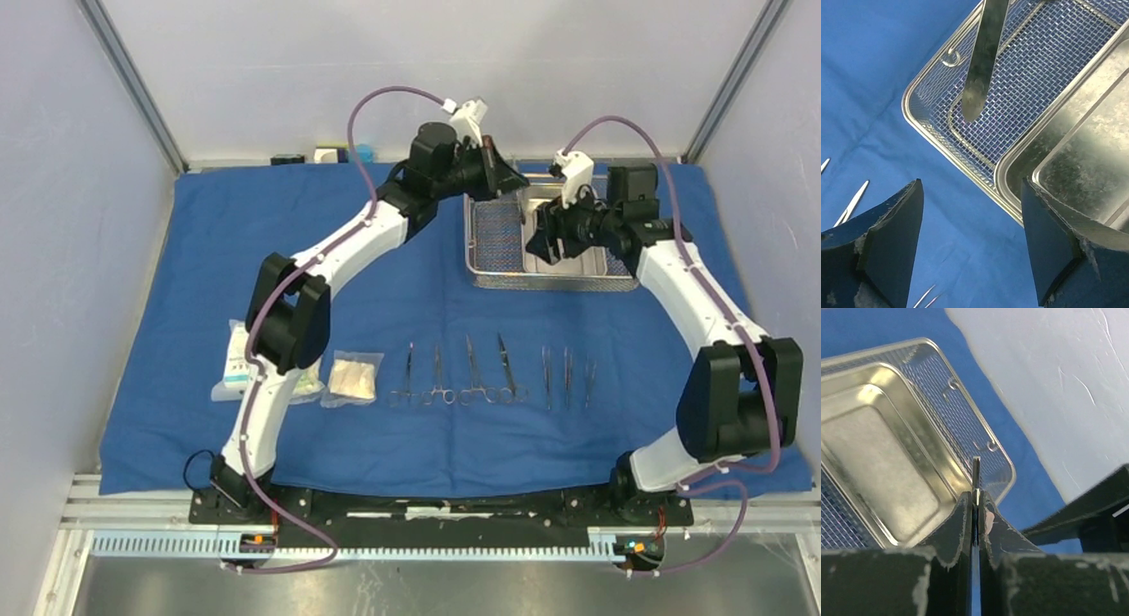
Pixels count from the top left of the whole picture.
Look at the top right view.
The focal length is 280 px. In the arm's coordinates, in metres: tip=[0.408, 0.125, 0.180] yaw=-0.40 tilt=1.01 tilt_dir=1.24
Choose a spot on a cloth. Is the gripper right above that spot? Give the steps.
Cloth: pixel (832, 77)
Spot straight below the gripper: (984, 187)
Gap right in the picture ≈ -0.198 m
Gap up in the picture ≈ 0.139 m
Picture right, in the arm's axes = (cos(yaw), sin(yaw)) = (cos(-0.40), sin(-0.40)) = (0.921, -0.389)
Picture up, in the arm's axes = (-sin(yaw), cos(yaw)) = (0.389, 0.921)
Move = gap right · picture right + gap up · picture up = -0.198 · (0.921, -0.389) + 0.139 · (0.389, 0.921) = (-0.128, 0.205) m
New position = tip + move = (0.408, 0.125) + (-0.128, 0.205) = (0.280, 0.330) m
Distance to move = √((-0.128)² + 0.205²) = 0.242 m
Lined up (within 0.02 m)? 0.242 ≥ 0.02, so no
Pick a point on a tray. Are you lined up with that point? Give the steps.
Tray: pixel (1037, 83)
Spot straight below the gripper: (984, 187)
Gap right in the picture ≈ 0.056 m
Gap up in the picture ≈ 0.116 m
Picture right, in the arm's axes = (cos(yaw), sin(yaw)) = (cos(-0.40), sin(-0.40)) = (0.921, -0.389)
Picture up, in the arm's axes = (-sin(yaw), cos(yaw)) = (0.389, 0.921)
Move = gap right · picture right + gap up · picture up = 0.056 · (0.921, -0.389) + 0.116 · (0.389, 0.921) = (0.097, 0.085) m
New position = tip + move = (0.408, 0.125) + (0.097, 0.085) = (0.505, 0.210) m
Distance to move = √(0.097² + 0.085²) = 0.129 m
Lined up (within 0.02 m)? 0.129 ≥ 0.02, so no
